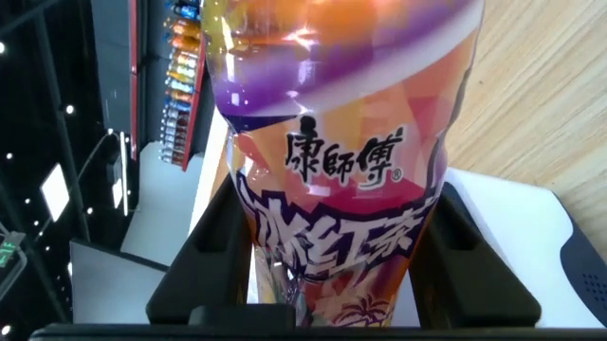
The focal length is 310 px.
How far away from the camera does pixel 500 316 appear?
0.214 feet

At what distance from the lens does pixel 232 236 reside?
0.286ft

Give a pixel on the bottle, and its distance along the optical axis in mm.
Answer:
(341, 151), 64 mm

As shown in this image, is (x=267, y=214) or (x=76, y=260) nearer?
(x=267, y=214)

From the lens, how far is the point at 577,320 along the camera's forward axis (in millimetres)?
101

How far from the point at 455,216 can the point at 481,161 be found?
0.145 meters

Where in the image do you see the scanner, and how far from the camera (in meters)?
[531,247], 0.118 meters

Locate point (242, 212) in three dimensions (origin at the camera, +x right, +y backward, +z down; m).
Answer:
(-0.018, -0.094, 0.012)

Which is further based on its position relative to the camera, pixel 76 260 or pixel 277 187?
pixel 76 260

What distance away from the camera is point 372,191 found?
2.74 inches

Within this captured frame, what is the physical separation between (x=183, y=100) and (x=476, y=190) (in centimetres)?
206.9

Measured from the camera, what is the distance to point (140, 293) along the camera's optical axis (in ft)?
2.117

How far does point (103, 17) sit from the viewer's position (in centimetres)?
179.3

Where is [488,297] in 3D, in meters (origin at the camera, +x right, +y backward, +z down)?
(0.041, -0.069, 0.028)

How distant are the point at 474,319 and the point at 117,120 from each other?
2.574 meters

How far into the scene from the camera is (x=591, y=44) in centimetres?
16.3

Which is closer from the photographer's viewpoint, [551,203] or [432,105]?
[432,105]

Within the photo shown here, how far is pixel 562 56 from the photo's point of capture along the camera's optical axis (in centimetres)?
17.6

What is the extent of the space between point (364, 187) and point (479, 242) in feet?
0.131
